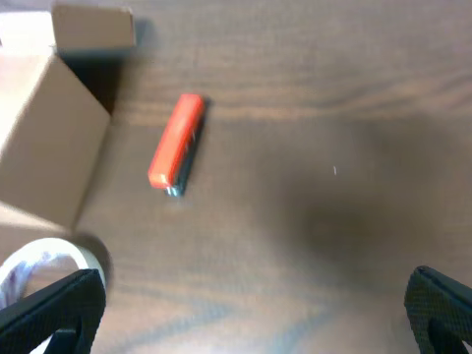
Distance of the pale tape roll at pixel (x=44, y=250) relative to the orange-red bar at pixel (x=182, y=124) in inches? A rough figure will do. 7 inches.
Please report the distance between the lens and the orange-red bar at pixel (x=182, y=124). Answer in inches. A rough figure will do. 12 inches.
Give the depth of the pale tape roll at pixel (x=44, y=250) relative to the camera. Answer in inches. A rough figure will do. 11 inches.
